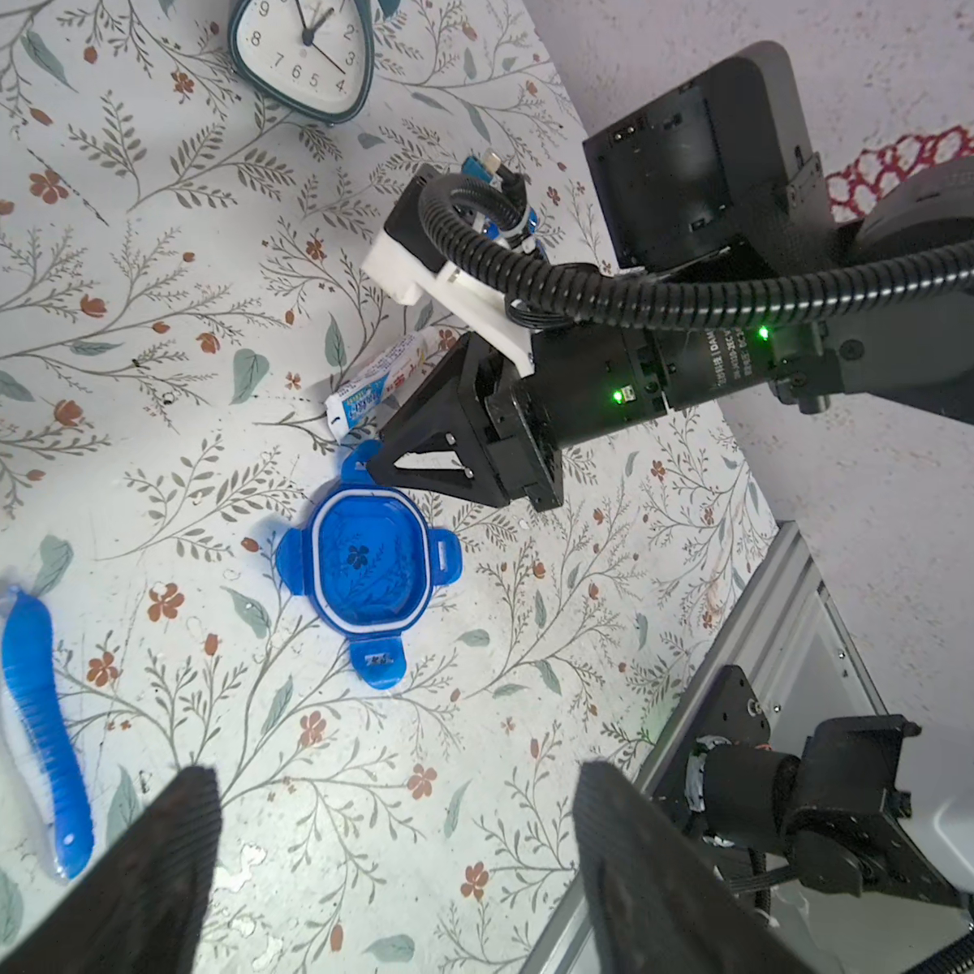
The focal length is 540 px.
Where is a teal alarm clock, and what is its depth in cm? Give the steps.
Pixel: (300, 45)
Opposite edges: (233, 62), (372, 62)
Apparent size = 372 − 233 = 139 px
Actual size ≈ 8.4 cm
Distance = focal length × actual size / apparent size = 540 × 8.4 / 139 = 32.6 cm
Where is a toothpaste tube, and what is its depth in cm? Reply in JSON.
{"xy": [349, 403], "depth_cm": 31.7}
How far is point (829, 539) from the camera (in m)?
0.587
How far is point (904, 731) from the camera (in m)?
0.325
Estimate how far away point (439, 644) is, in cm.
32.6
